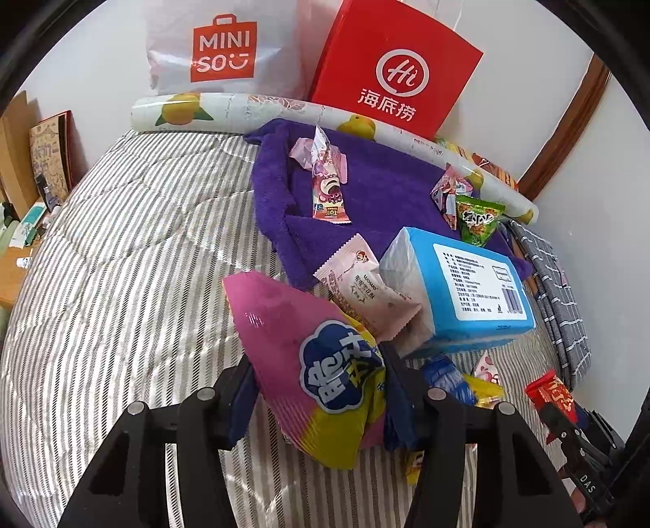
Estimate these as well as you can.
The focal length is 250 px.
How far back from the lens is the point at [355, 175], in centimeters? Approximately 30.1 cm.
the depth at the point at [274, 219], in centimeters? The point at [274, 219] sits about 16.7 cm away.
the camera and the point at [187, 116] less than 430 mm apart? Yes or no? yes
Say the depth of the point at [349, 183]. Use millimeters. 285 mm.
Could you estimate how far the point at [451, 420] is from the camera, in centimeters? I'd say 6.0 cm.
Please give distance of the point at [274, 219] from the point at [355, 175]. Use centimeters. Looks like 18.2 cm.
